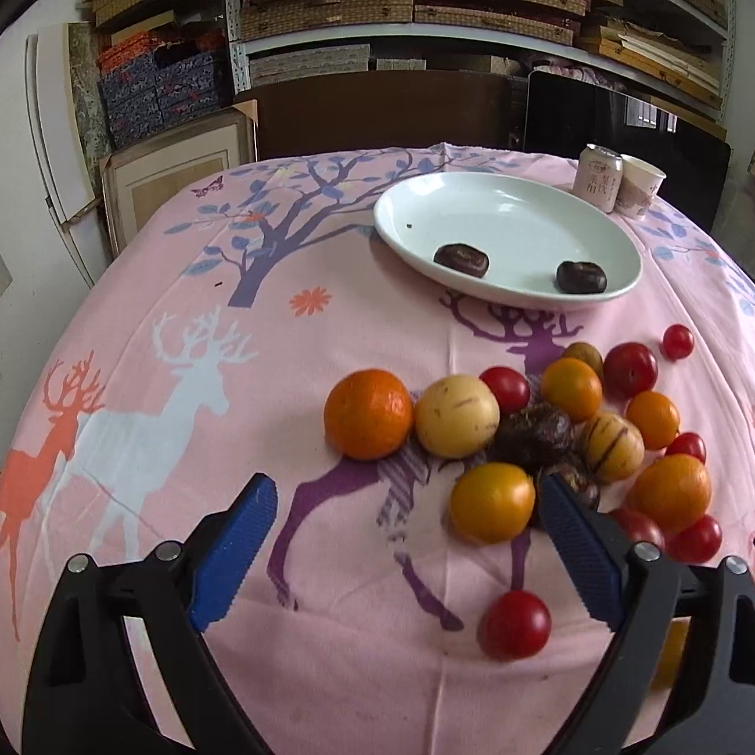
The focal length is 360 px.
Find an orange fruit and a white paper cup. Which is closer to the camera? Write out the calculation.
Orange fruit: at (369, 410), depth ~ 16.2 cm
White paper cup: at (643, 179), depth ~ 34.8 cm
Comparison: 16.2 < 34.8
Answer: orange fruit
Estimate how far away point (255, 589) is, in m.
0.14
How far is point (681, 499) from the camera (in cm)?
12.6
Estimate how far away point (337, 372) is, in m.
0.22
